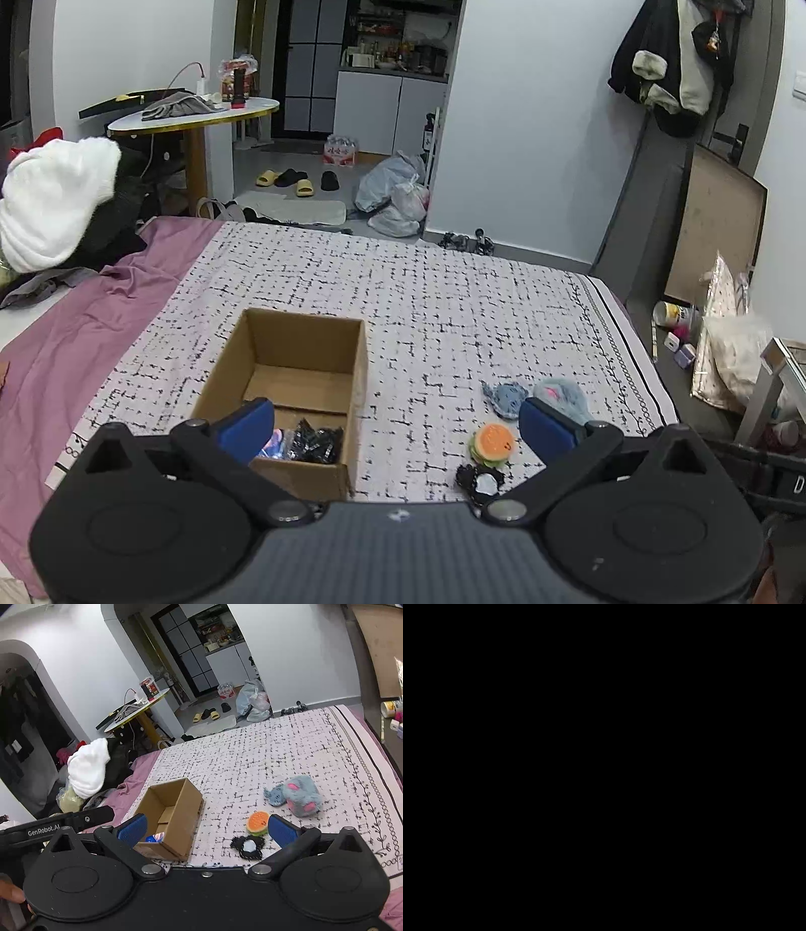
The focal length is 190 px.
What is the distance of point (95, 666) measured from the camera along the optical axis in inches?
59.93

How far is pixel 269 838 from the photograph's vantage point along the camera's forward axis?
0.371m

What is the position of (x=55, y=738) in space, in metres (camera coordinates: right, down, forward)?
(-2.413, -0.504, 2.239)

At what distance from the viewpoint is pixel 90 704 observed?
5.281 ft

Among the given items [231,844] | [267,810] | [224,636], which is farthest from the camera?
[224,636]

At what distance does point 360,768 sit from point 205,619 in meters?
3.270

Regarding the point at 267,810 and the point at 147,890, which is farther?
the point at 267,810

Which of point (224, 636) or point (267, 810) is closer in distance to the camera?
point (267, 810)

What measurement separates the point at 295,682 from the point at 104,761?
1576mm

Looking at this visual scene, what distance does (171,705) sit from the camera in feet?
10.417

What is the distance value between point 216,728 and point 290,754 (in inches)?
61.05

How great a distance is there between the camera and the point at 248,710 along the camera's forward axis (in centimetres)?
185.5

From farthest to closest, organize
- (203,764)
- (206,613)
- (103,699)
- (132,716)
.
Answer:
1. (206,613)
2. (103,699)
3. (132,716)
4. (203,764)

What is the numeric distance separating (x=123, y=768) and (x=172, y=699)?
256.1 cm

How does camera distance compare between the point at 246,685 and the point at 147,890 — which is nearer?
the point at 147,890

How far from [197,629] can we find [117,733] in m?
2.332

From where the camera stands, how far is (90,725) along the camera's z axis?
1.650m

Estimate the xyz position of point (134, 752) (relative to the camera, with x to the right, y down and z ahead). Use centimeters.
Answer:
(-47.3, -11.8, 116.8)

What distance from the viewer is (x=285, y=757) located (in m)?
0.545

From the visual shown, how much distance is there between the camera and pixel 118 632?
1.484 metres

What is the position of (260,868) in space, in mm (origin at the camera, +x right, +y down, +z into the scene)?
(19, 34, 57)

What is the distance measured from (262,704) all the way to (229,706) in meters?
0.762

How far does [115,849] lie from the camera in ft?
0.217
